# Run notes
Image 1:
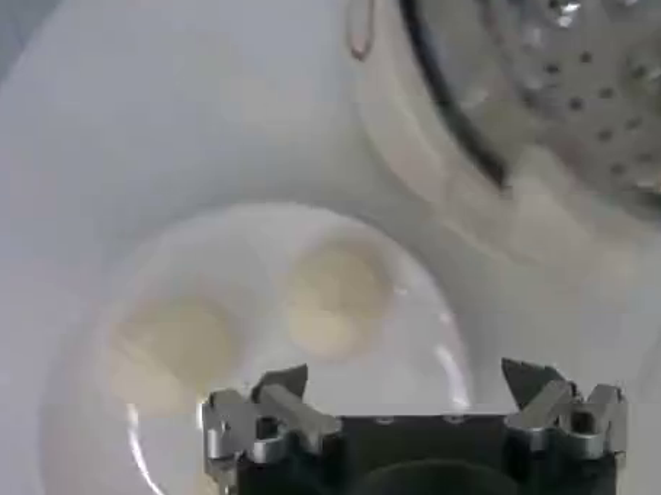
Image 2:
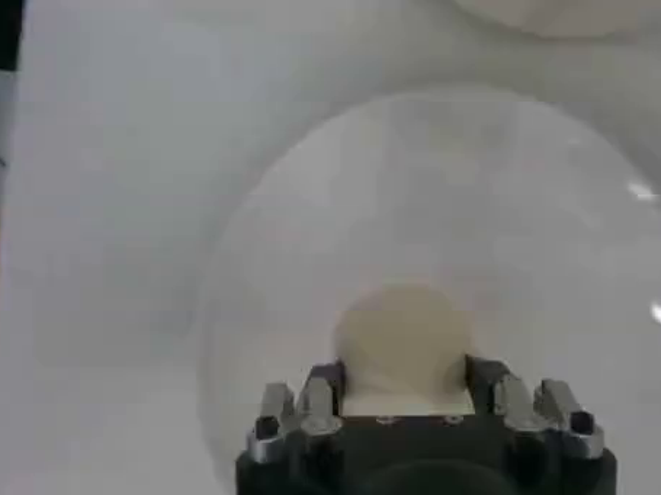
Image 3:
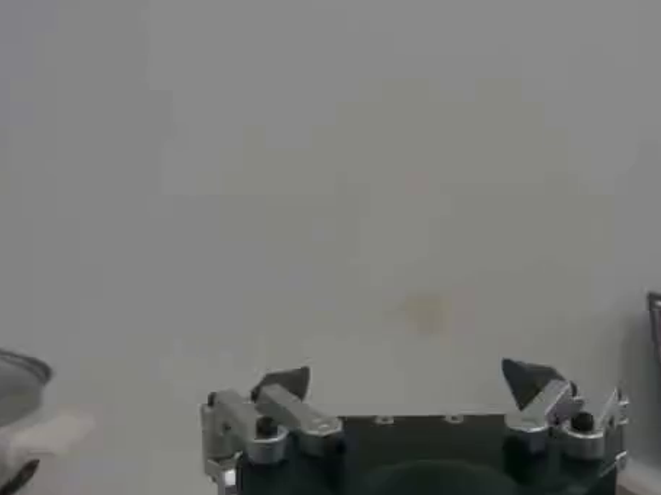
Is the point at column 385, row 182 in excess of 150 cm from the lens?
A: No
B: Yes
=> A
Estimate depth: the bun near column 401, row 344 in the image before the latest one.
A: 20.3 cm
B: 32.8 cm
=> A
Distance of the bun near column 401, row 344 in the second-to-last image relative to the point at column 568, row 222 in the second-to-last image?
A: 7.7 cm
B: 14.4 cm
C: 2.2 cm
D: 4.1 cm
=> B
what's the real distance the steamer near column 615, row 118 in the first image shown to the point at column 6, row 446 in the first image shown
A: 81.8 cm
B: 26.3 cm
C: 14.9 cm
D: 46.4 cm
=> D
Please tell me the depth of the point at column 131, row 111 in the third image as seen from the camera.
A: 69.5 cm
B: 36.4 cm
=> A
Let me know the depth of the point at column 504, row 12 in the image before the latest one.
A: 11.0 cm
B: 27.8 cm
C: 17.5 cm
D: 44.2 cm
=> B
